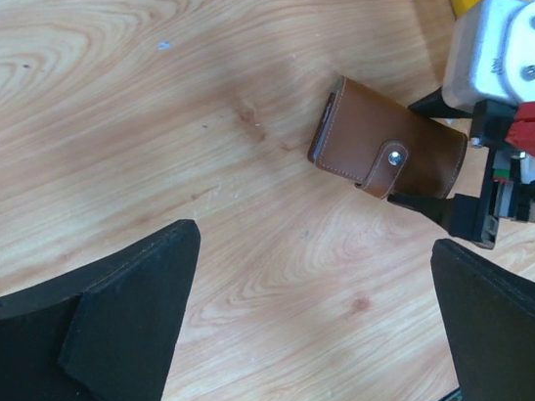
<question>Lateral shift needed to align the end effector with the brown card holder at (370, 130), in centimeters?</question>
<answer>Best guess: 4.0 centimeters to the right.</answer>
<question>how far till the fingertips are even with the brown card holder
Report lengths in centimeters.</question>
<answer>14.0 centimeters in the pointing direction.</answer>
